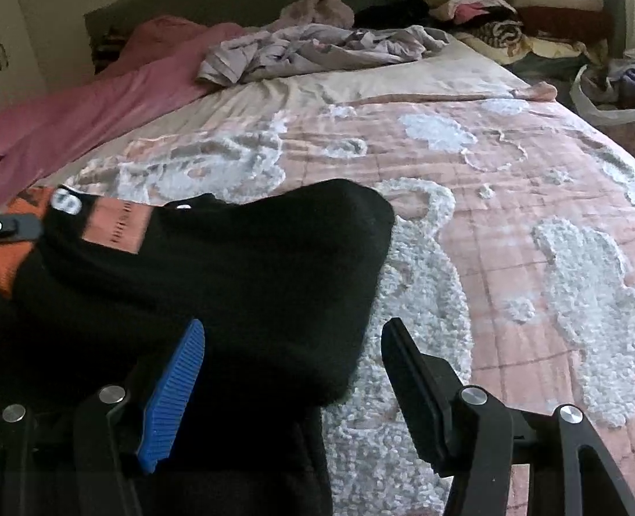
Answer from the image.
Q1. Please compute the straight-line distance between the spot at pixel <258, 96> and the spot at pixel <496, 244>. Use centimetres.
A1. ~67.2 centimetres

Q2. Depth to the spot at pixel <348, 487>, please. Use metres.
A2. ~0.142 metres

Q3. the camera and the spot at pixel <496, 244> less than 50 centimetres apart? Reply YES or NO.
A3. YES

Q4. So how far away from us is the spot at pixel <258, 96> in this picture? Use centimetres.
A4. ~74.8 centimetres

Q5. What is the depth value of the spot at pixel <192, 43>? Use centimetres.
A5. ~123.2 centimetres

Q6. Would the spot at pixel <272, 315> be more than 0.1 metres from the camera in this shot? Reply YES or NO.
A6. YES

